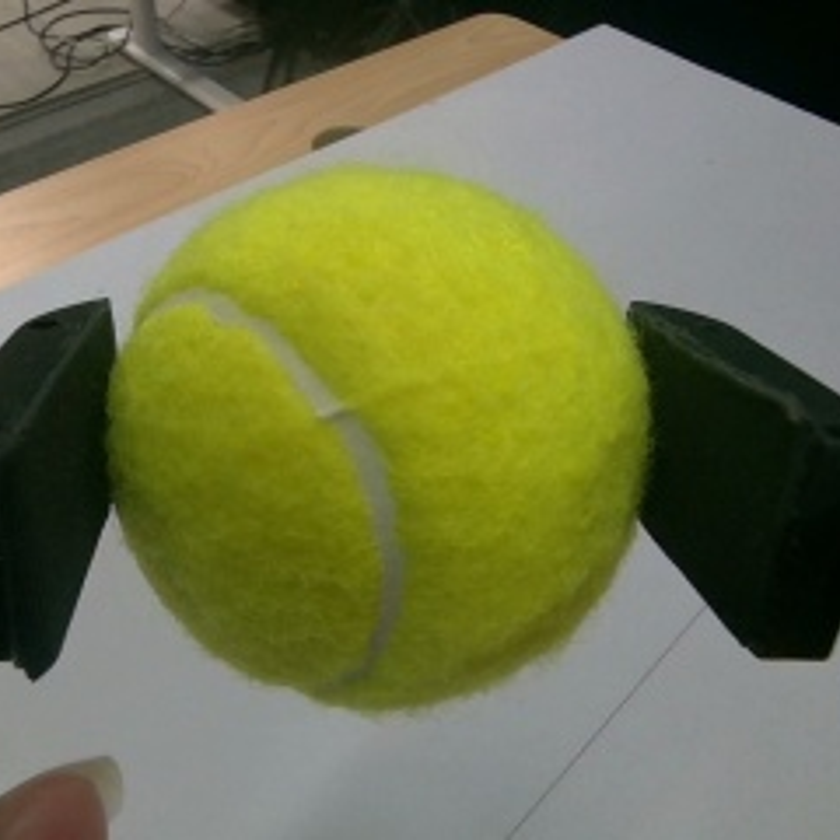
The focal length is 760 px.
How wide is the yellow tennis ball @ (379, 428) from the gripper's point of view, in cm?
6.8 centimetres
